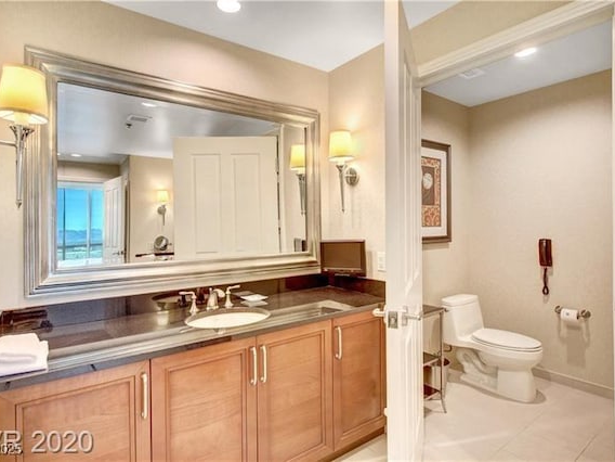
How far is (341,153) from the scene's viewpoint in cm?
238

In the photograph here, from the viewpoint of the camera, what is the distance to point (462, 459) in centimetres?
198

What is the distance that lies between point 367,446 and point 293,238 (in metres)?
1.36

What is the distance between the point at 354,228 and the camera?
2474 mm

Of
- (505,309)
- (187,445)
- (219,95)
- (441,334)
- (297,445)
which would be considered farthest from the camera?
(505,309)

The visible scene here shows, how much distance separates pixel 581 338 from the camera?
2764 millimetres

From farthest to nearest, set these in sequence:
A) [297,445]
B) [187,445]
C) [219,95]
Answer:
[219,95]
[297,445]
[187,445]

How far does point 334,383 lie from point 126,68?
2.00m

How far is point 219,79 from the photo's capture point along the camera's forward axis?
2.17 meters

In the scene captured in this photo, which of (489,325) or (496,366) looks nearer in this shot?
(496,366)

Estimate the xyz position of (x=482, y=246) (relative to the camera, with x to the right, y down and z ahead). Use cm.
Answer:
(165, 15, 333)

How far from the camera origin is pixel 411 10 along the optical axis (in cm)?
193

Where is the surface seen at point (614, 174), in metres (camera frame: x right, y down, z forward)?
(1.22, -0.23, 1.40)

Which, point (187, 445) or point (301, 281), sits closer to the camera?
point (187, 445)

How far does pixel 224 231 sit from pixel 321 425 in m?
1.23

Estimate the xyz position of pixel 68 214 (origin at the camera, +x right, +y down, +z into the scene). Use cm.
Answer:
(-116, -8, 172)

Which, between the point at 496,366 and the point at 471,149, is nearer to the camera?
the point at 496,366

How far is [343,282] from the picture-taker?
2531 mm

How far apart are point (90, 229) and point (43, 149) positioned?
417mm

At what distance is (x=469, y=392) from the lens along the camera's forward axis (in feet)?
9.14

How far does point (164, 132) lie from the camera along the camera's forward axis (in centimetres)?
203

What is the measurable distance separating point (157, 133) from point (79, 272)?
85cm

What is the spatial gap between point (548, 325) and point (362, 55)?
2.62 meters
